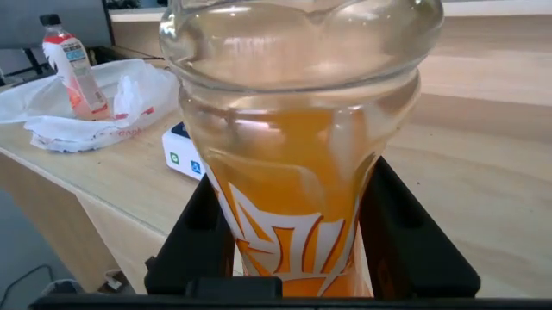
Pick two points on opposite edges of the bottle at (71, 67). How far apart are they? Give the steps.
Actual span ≈ 6.4 cm
Opposite edges: (57, 75), (88, 60)
Span in pixels = √((88 - 57)² + (75 - 60)²) = 34 px
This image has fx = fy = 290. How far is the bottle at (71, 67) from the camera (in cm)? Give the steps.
Distance = focal length × actual span / span in pixels = 290 × 6.4 / 34 = 54.6 cm
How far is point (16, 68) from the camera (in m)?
1.123
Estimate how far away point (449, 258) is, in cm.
7.0
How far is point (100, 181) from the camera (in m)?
0.424
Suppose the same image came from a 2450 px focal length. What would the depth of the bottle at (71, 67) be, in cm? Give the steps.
Distance = focal length × actual span / span in pixels = 2450 × 6.4 / 34 = 461.2 cm
